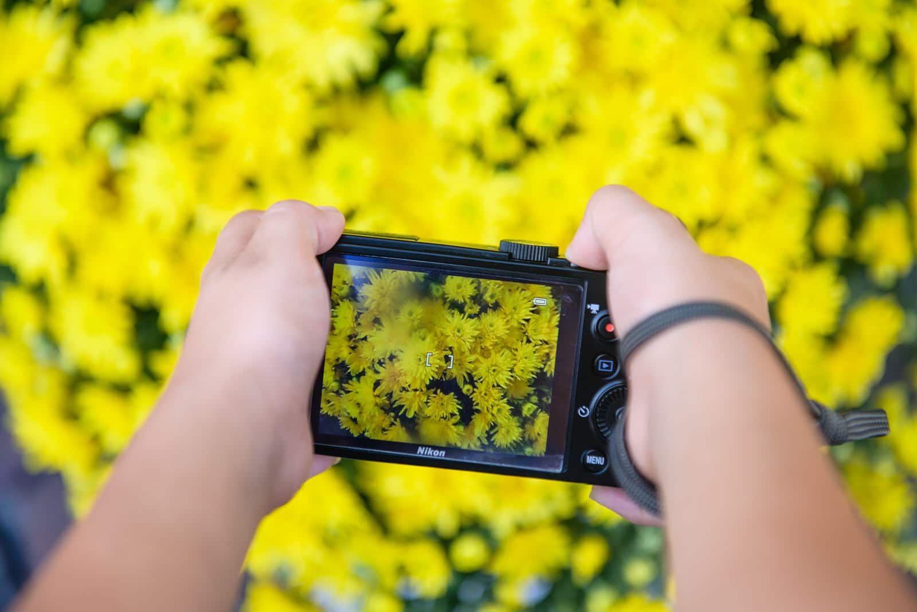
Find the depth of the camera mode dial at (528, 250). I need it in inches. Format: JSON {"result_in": 11.3}
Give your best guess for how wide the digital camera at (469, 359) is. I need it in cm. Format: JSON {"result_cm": 10.3}
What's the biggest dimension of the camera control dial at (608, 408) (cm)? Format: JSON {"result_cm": 1.7}
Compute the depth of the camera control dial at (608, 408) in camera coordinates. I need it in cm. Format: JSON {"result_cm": 28.9}
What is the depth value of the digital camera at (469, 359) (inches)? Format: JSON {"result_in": 11.3}
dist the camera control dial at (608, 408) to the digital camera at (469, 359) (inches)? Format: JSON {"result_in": 2.0}
